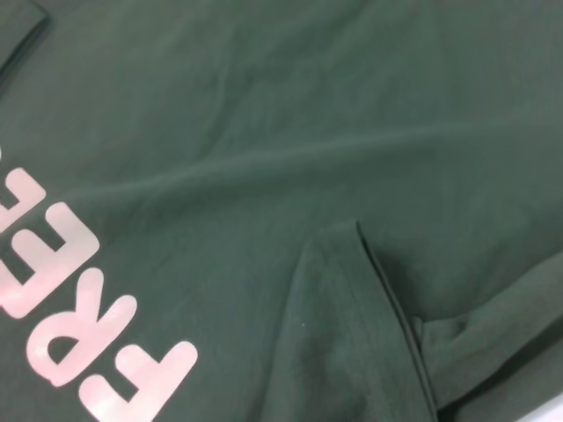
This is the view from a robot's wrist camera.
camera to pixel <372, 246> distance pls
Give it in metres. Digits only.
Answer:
0.240
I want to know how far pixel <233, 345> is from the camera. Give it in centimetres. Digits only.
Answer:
23.1
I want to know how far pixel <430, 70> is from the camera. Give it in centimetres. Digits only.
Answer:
27.2
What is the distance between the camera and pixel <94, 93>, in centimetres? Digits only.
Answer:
29.4
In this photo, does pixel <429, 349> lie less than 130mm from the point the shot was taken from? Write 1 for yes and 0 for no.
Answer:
0
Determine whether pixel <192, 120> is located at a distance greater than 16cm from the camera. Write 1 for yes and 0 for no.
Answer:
1
